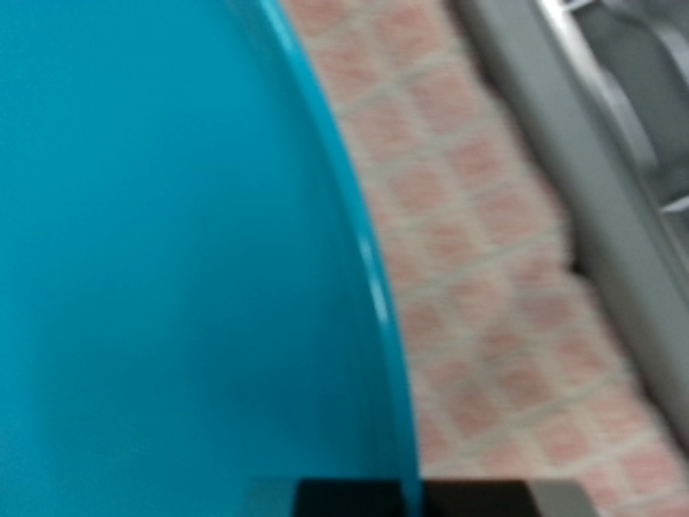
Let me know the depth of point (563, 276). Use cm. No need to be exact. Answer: About 23 cm.
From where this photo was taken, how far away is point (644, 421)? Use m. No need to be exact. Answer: Somewhere near 0.23 m.
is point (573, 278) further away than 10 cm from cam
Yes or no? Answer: yes
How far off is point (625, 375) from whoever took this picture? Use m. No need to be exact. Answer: Depth: 0.23 m.
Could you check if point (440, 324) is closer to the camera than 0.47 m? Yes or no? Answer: yes
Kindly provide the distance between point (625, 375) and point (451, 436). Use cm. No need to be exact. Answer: Estimated: 7 cm.
